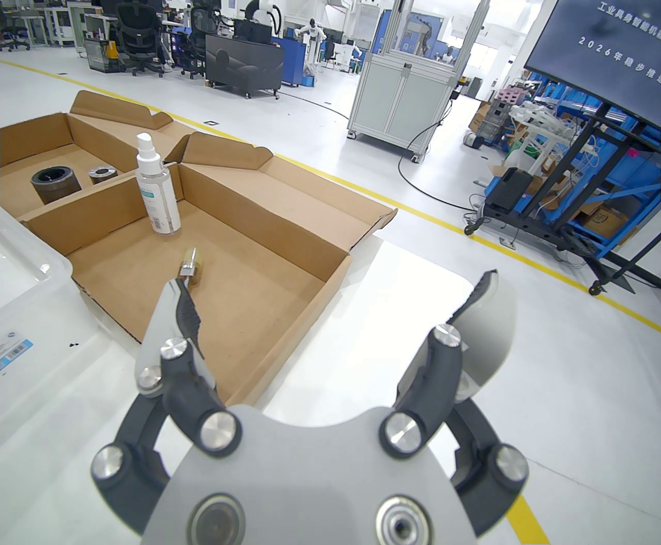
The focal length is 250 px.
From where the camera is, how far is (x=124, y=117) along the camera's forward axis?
1.862ft

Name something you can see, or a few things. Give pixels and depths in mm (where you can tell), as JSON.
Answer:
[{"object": "little brass fitting", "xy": [189, 262], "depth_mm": 325}, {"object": "spray bottle", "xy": [157, 192], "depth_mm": 327}, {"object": "small metal ring", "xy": [102, 175]}, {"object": "dark metal sleeve", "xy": [53, 183], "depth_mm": 310}]

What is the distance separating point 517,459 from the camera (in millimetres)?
61

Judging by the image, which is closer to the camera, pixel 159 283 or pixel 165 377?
pixel 165 377

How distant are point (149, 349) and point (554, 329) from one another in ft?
5.835

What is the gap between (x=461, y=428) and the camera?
0.077 m

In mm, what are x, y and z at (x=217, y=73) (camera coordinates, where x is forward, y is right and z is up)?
(3181, -1408, 2528)

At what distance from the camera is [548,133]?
1.471m

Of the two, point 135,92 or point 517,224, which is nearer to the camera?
point 517,224

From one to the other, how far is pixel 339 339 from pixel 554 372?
4.401ft

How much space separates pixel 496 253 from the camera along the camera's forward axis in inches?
65.03

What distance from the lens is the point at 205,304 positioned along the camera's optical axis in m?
0.311

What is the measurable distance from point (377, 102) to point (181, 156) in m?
2.697

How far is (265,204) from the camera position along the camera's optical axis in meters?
0.375

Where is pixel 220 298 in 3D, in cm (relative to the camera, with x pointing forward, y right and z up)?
(32.1, -13.5, -4.7)

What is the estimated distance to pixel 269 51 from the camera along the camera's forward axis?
3.186 m

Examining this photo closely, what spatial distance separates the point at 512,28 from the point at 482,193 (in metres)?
4.393
